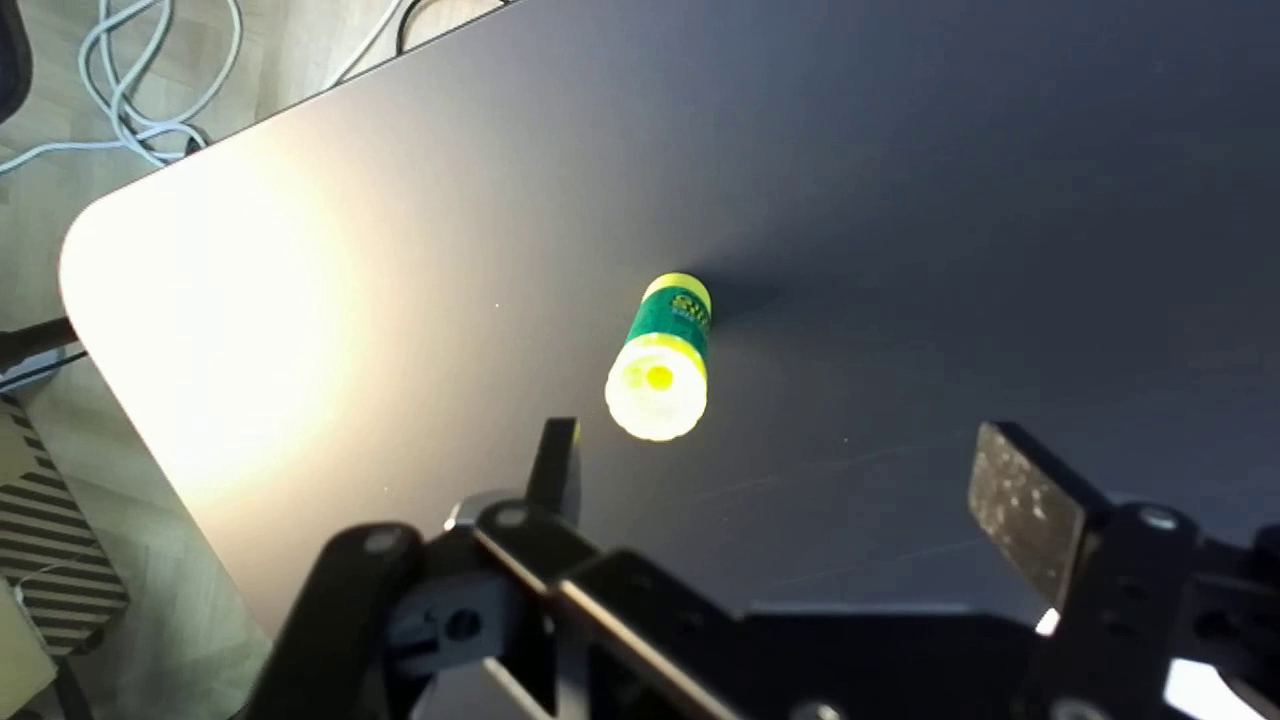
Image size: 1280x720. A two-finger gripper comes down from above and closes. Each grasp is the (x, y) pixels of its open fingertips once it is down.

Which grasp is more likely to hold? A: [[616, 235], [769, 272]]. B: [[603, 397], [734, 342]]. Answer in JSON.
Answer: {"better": "B", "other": "misses"}

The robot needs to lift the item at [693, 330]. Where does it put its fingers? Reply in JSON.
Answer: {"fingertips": [[590, 342], [735, 377]]}

